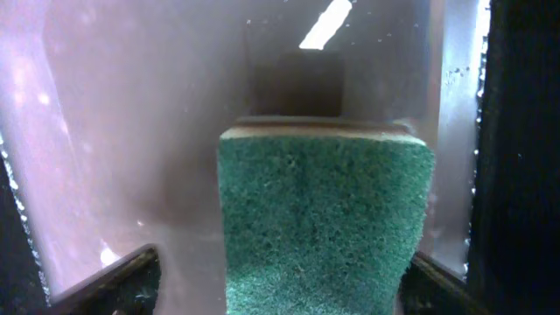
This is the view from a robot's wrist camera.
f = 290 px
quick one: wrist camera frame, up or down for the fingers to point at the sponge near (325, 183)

up

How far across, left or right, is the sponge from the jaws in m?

0.012 right

